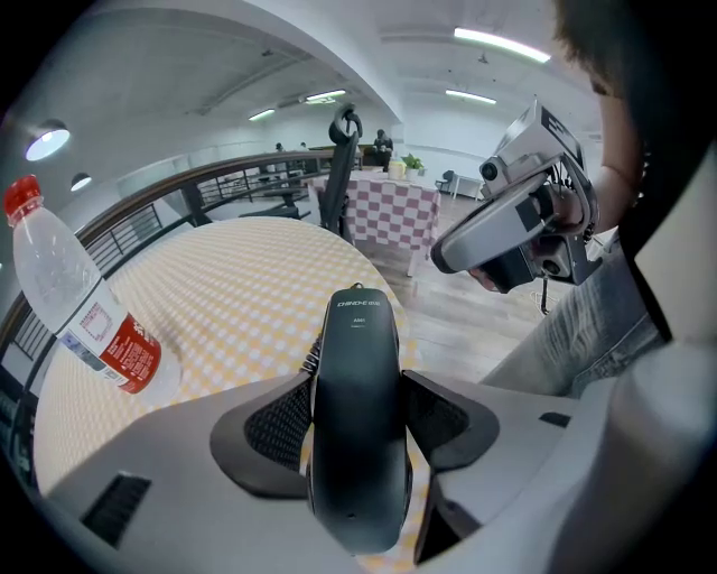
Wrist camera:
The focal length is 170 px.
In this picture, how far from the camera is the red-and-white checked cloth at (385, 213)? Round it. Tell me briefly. About 117cm from the camera.
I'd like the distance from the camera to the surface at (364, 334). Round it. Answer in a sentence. It's 11cm away.
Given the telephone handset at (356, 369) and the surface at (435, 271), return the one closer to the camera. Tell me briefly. The telephone handset at (356, 369), I think.
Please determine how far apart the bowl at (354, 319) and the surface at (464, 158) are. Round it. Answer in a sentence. I don't see any bowl in this image.
